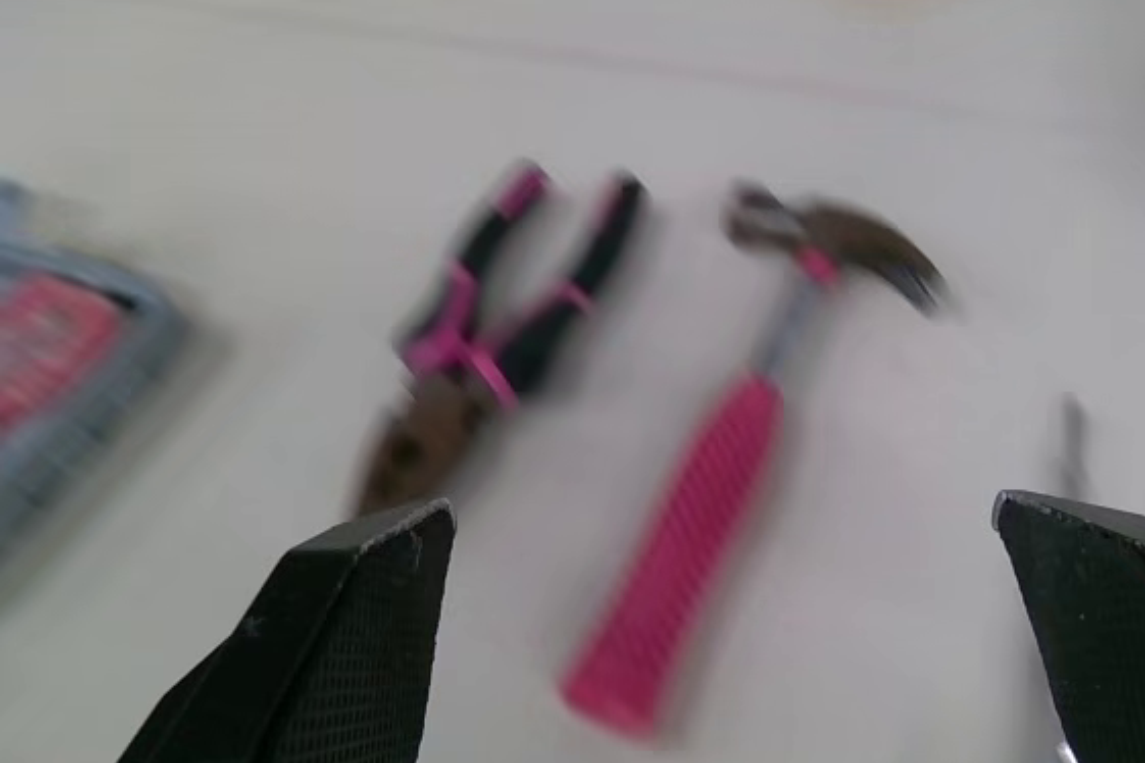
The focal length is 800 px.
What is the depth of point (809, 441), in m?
0.21
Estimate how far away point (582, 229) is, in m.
0.26
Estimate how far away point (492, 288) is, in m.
0.25
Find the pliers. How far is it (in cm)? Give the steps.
Pixel: (470, 374)
Opposite edges: (432, 304), (546, 376)
Size in the image = √((546 − 432)² + (376 − 304)²) = 135 px
Physical size ≈ 4.0 cm
Distance from the camera = focal length × physical size / size in the image = 800 × 4.0 / 135 = 23.7 cm
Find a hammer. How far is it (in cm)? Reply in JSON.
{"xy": [619, 680], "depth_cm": 17.2}
